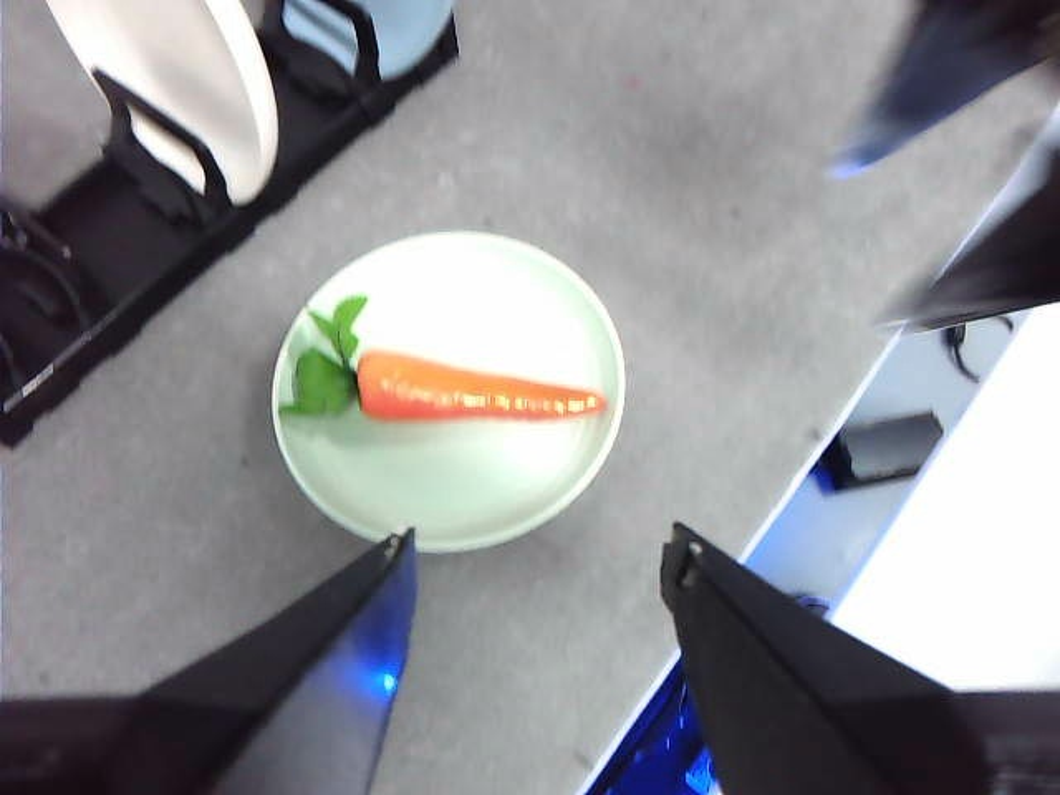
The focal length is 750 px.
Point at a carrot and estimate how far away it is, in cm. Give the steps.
Position in the image: (399, 388)
Endpoints: (356, 381), (598, 412)
Apparent size = √((598 − 356)² + (412 − 381)²) = 244 px
Real size ≈ 13.9 cm
Distance from the camera = focal length × real size ÷ apparent size = 750 × 13.9 ÷ 244 = 42.7 cm
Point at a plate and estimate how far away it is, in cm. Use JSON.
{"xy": [466, 298], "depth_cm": 47.8}
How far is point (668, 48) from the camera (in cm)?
57.1
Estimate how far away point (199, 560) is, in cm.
41.6
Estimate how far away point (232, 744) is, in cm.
6.9
